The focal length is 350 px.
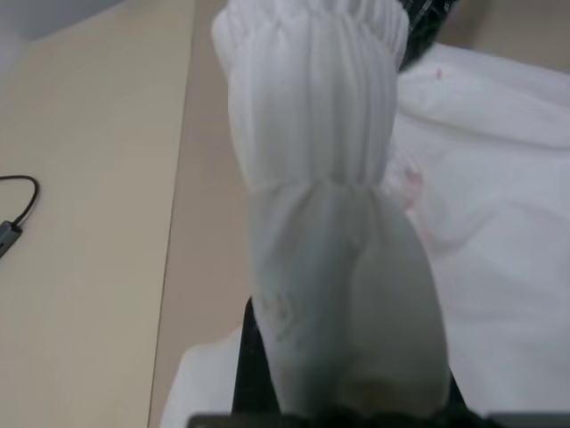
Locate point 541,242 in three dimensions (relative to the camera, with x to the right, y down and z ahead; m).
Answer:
(0.161, 0.018, 0.217)

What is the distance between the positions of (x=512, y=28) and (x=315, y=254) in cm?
35.0

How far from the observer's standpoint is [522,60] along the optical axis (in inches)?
11.30

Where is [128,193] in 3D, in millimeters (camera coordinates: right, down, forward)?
(-172, -22, 385)

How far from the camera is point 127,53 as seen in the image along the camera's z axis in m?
0.56

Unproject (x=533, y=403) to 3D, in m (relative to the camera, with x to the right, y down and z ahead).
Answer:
(0.131, 0.100, 0.181)

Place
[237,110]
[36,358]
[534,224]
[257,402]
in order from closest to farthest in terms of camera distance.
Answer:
[257,402] < [237,110] < [534,224] < [36,358]

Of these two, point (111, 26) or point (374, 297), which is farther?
point (111, 26)

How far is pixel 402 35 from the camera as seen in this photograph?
0.406ft

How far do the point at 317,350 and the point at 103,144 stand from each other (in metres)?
0.47

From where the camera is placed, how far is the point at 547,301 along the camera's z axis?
0.660 feet

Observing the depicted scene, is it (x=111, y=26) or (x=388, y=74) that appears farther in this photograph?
(x=111, y=26)

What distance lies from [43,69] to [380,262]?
789 millimetres

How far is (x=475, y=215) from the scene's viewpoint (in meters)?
0.24

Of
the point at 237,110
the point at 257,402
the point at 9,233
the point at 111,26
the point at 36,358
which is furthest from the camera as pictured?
the point at 111,26

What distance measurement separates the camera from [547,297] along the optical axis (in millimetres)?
202

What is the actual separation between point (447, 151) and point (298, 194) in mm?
220

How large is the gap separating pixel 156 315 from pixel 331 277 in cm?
25.8

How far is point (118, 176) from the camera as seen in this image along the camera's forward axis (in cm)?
40.8

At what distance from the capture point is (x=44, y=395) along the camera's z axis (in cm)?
29.9

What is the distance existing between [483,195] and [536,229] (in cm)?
3.9

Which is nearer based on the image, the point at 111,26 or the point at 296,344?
the point at 296,344

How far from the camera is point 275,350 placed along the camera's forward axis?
0.07 metres
